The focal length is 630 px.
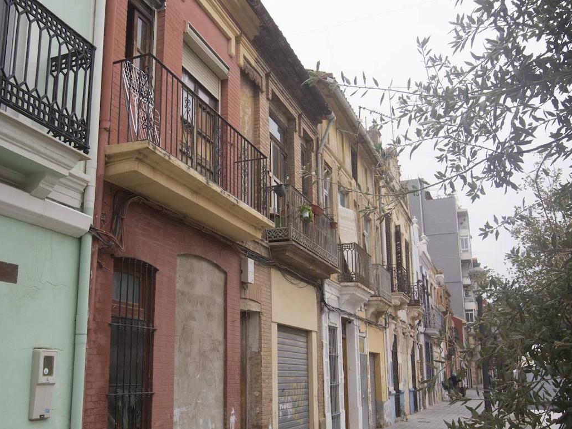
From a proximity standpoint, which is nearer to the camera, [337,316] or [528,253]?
[528,253]

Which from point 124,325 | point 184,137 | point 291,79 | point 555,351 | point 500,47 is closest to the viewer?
point 555,351

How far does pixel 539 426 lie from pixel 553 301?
2.82 ft

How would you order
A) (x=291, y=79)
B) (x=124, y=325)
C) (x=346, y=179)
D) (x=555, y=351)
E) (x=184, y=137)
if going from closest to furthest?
(x=555, y=351) < (x=124, y=325) < (x=184, y=137) < (x=291, y=79) < (x=346, y=179)

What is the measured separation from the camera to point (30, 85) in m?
5.98

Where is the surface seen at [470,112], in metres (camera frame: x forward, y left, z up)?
(5.23, -1.53, 0.85)

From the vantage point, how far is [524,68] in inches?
192

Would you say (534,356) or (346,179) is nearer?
(534,356)

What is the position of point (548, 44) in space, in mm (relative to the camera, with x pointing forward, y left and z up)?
(4952, -2059, 1335)

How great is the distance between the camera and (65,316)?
610cm

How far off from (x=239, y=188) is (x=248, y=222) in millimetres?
596

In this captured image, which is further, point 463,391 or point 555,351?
point 463,391

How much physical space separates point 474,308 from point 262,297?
183 ft

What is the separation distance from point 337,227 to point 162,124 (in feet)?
26.5

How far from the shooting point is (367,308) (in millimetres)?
18321

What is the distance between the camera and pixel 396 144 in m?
5.88

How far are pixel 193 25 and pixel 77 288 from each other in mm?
4838

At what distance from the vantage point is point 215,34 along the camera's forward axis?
33.7ft

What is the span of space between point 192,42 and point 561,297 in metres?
6.92

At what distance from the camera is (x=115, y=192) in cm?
708

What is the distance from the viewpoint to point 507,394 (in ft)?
14.4

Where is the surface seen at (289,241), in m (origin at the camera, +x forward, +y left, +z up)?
(11.25, -0.07, -0.48)

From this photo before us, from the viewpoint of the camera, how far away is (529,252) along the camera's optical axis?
5.66m
